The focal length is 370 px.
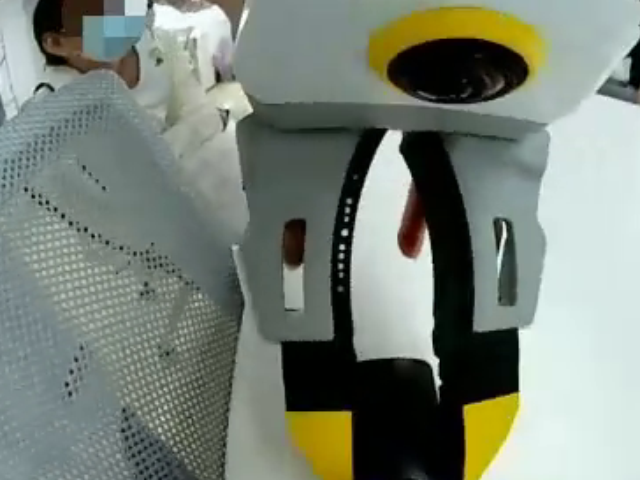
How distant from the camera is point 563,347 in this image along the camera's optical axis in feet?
0.507

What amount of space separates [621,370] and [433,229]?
0.138m

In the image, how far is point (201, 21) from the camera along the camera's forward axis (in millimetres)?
2872

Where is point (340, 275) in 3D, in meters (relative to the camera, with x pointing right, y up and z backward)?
(0.006, -0.010, -0.109)

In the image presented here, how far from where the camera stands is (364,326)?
0.606 feet

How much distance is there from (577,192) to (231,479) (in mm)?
334

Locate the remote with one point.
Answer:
[401, 401]

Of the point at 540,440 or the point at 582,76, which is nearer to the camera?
the point at 582,76

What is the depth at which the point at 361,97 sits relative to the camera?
78 millimetres

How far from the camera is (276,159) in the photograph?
101 mm

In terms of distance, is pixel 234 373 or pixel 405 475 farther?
pixel 234 373

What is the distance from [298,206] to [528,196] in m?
0.069

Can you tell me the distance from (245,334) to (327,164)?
0.391 ft

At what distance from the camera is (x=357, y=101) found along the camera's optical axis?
8.1cm

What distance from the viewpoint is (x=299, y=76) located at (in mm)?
70

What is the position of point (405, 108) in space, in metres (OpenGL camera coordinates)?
(0.019, 0.032, -0.083)

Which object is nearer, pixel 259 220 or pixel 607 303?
pixel 259 220

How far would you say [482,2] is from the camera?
0.042 m
